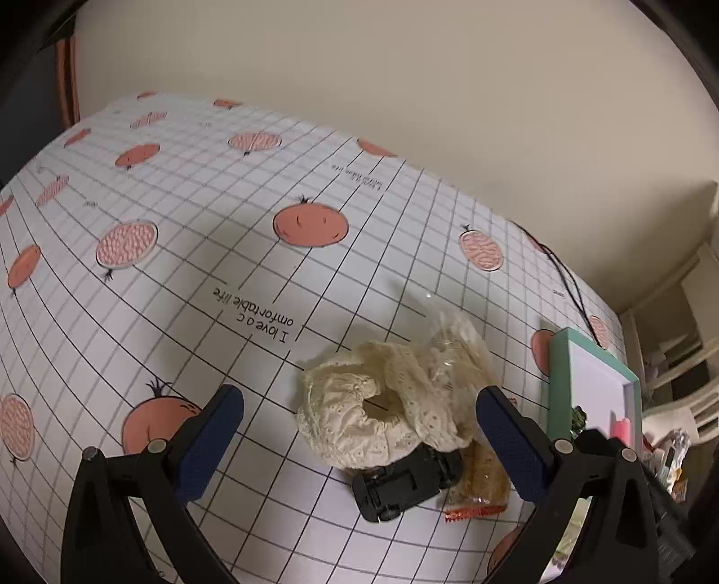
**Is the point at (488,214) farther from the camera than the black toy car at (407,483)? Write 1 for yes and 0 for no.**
1

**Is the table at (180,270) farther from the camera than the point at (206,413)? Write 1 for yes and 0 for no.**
1

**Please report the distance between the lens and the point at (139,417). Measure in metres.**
0.128 metres.

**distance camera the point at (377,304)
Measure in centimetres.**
22.1 centimetres.

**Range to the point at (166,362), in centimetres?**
15.2 centimetres.

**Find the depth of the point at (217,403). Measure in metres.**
0.083 metres.

